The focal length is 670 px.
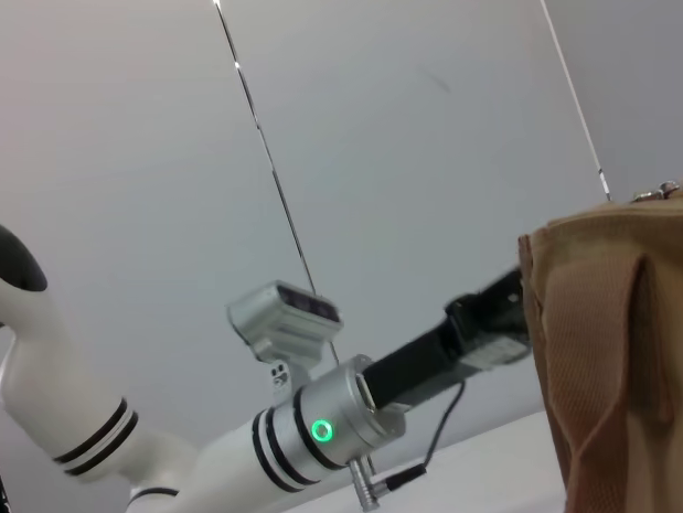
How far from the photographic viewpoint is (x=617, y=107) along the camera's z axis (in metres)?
0.78

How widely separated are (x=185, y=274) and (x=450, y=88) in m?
0.39

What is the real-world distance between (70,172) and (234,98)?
20.2cm

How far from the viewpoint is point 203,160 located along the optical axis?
0.78 m

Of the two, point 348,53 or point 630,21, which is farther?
point 348,53

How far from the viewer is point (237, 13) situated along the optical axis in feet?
2.61

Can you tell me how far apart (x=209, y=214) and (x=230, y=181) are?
4.6cm

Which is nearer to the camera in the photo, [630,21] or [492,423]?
[630,21]

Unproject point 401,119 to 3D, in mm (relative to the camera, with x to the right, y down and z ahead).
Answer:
(73, -167, 815)

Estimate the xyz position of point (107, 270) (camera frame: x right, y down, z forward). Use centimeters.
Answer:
(-26.1, 1.6, 75.3)

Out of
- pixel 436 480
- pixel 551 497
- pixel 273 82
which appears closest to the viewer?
pixel 551 497

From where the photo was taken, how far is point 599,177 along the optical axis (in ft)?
2.77

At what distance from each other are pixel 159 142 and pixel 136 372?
261 mm

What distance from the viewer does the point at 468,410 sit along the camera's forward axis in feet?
2.68

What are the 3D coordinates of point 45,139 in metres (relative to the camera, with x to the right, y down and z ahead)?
(-0.329, -0.131, 0.754)

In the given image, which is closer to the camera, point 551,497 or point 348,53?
point 551,497

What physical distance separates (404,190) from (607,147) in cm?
25.4

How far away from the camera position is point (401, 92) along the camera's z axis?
81.7 centimetres

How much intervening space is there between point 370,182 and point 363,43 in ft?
0.56

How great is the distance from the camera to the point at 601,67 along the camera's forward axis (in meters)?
0.79

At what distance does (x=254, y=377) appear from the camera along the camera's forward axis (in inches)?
30.19

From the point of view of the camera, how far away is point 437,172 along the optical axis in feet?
2.68

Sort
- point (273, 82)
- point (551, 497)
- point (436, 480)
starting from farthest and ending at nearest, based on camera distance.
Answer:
point (273, 82), point (436, 480), point (551, 497)
